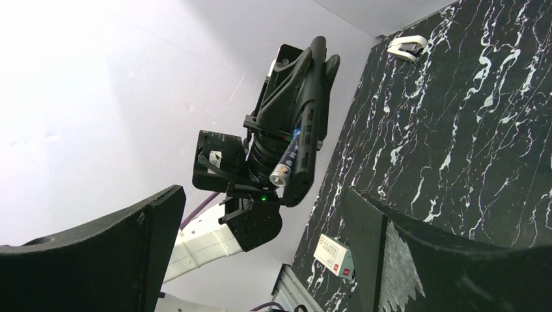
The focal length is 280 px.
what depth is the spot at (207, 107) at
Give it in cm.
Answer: roughly 73.6 centimetres
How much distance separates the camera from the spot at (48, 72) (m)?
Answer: roughly 0.631 metres
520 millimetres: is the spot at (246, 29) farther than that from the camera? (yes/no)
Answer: yes
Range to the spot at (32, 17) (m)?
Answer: roughly 0.618 metres
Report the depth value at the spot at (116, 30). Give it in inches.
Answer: roughly 26.2 inches
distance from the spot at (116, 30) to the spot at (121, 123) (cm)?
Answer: roughly 22.3 centimetres
